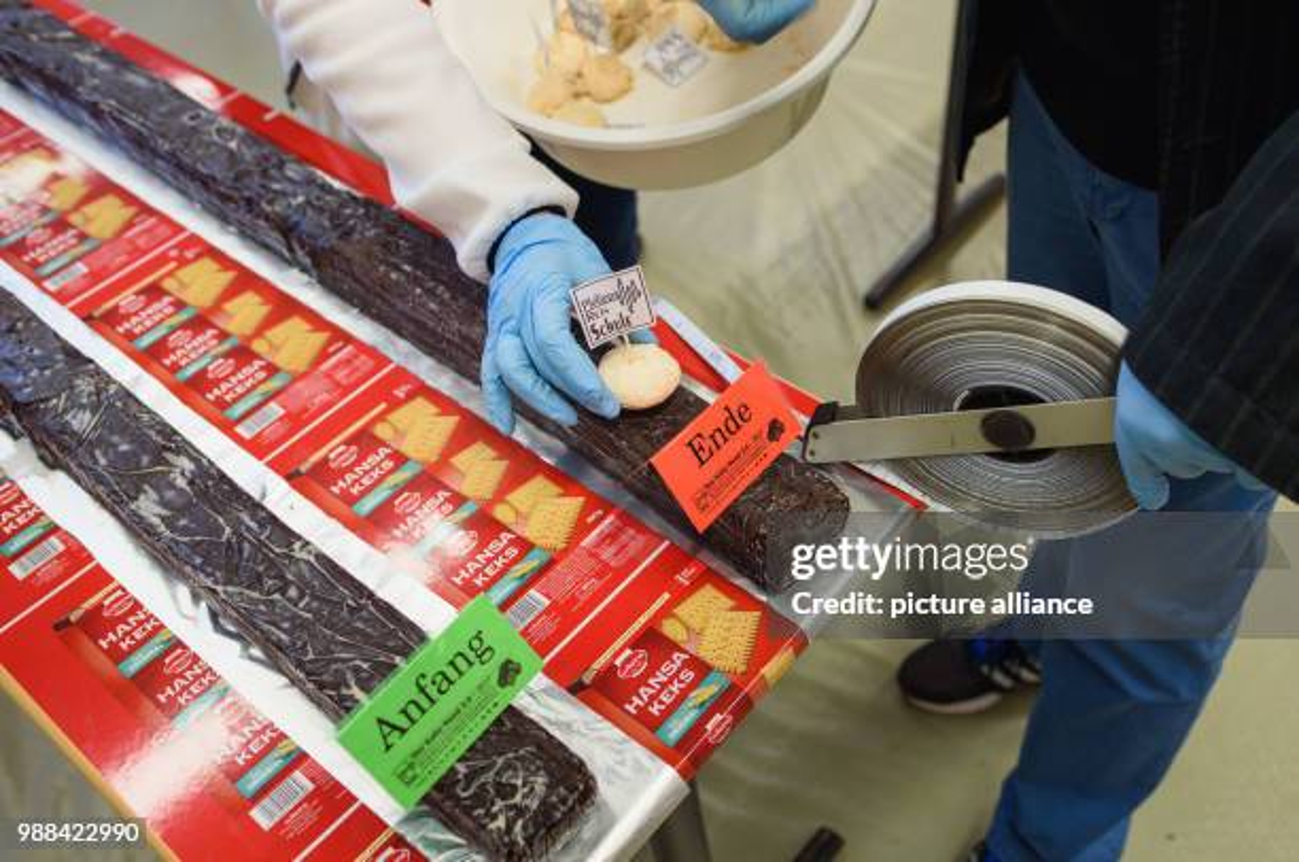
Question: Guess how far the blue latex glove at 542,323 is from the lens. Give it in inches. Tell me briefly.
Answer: Depth: 48.6 in.

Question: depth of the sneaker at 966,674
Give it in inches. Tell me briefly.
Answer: Somewhere near 69.3 in.

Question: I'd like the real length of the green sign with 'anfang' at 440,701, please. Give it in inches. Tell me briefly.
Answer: 5.3 in, roughly.

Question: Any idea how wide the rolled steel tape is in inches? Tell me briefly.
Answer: roughly 8.0 in

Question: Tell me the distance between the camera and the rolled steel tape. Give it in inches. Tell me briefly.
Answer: The rolled steel tape sits about 44.1 in away.

